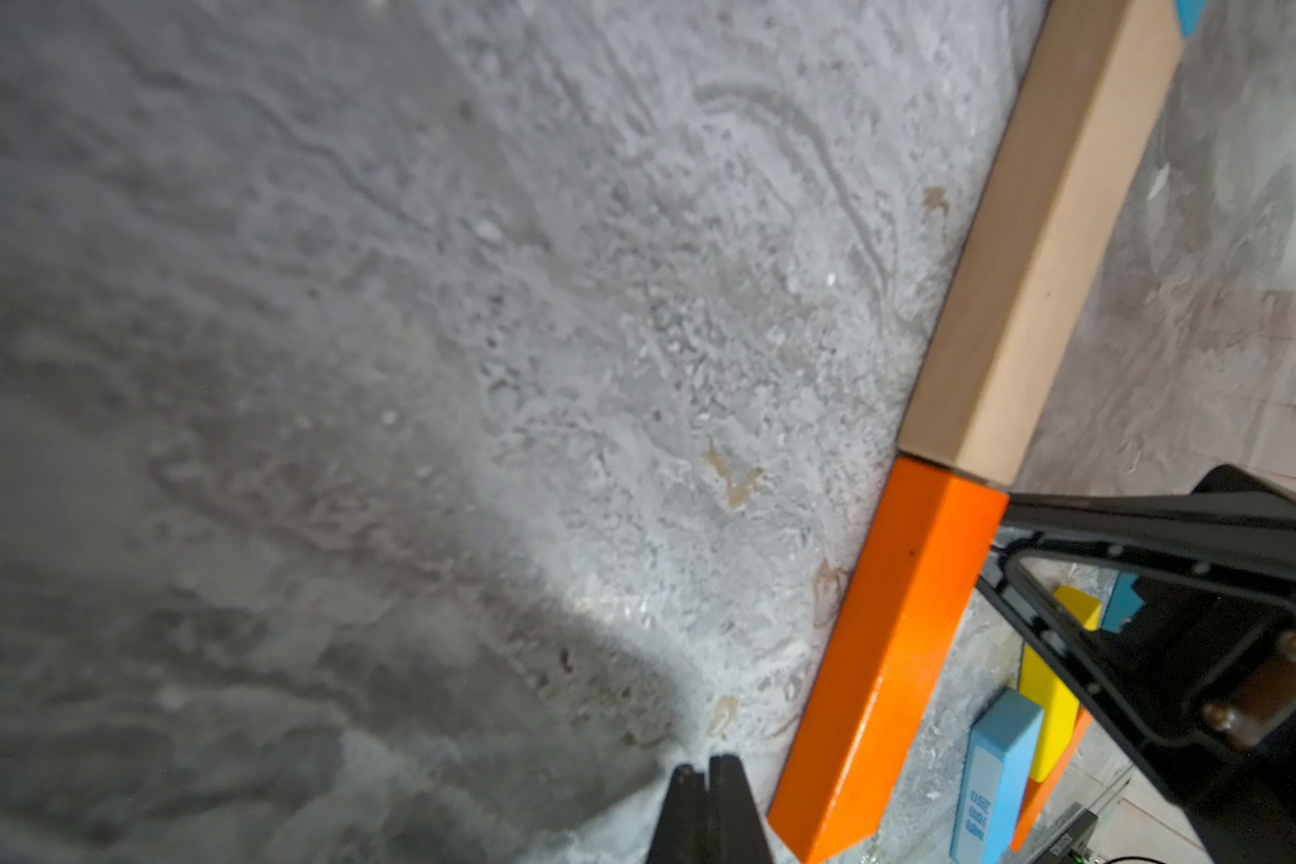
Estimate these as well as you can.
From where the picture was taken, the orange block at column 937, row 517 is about 10.6 centimeters away.
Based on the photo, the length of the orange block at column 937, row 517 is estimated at 8.8 centimeters.
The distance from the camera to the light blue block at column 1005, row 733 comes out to 19.9 centimeters.
